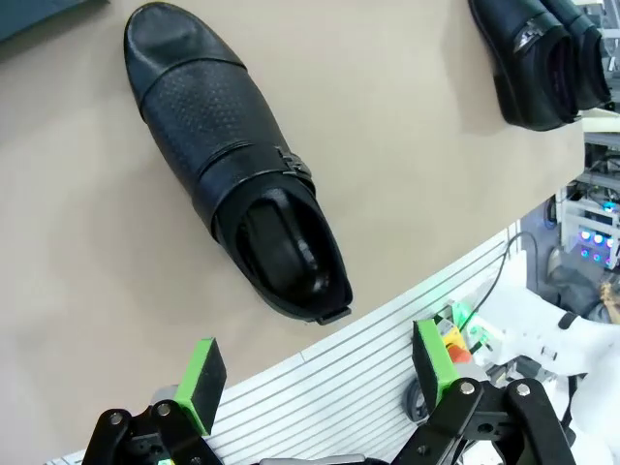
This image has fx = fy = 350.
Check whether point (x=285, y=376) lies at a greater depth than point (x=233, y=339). Yes
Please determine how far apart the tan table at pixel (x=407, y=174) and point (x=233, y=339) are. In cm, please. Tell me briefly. Going straight from the tan table at pixel (x=407, y=174) to point (x=233, y=339) covers 24.3 cm.
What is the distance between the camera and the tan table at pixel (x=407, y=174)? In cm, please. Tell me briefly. The tan table at pixel (x=407, y=174) appears at a camera distance of 35.7 cm.
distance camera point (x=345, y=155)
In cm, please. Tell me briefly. Point (x=345, y=155) has a depth from the camera of 32.3 cm.
